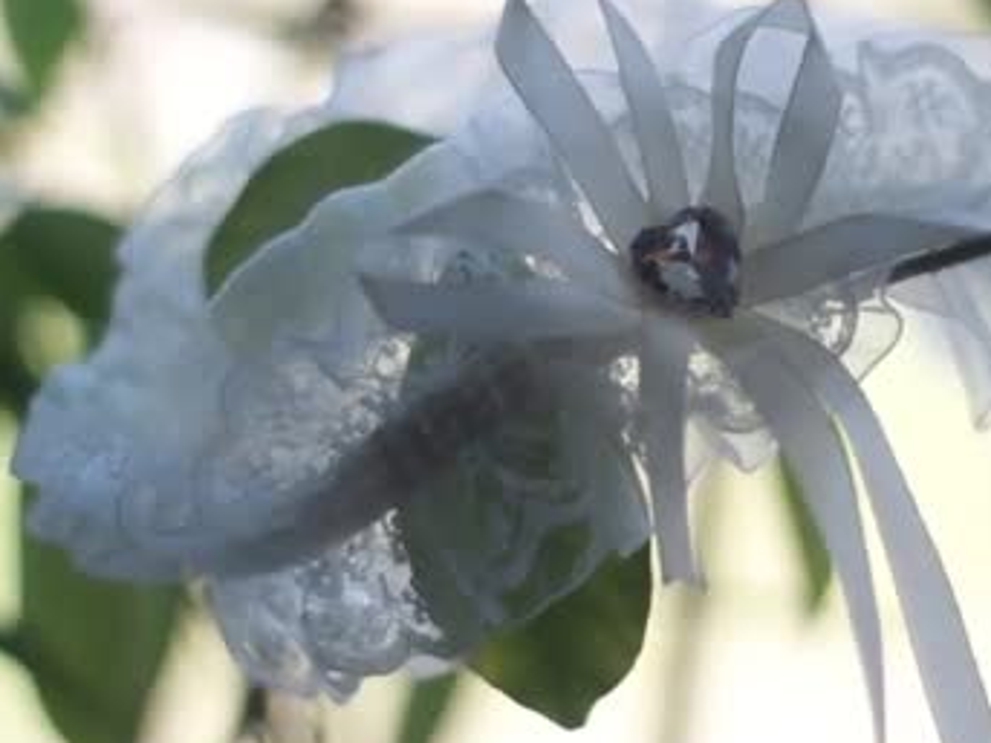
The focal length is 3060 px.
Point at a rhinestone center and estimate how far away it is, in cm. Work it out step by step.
Pixel: (691, 261)
Endpoints: (645, 229), (738, 302)
Apparent size = sqrt((738 - 645)^2 + (302 - 229)^2) = 118 px
True size ≈ 1.4 cm
Depth = focal length * true size / apparent size = 3060 * 1.4 / 118 = 36.3 cm
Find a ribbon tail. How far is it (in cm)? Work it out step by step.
Pixel: (668, 452)
Endpoints: (660, 331), (677, 579)
Apparent size = sqrt((677 - 660)^2 + (579 - 331)^2) = 249 px
True size ≈ 2.9 cm
Depth = focal length * true size / apparent size = 3060 * 2.9 / 249 = 35.6 cm
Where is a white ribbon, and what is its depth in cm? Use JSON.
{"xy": [579, 108], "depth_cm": 35.8}
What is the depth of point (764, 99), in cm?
36.8
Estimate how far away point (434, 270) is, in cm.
36.7
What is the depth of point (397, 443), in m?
0.363
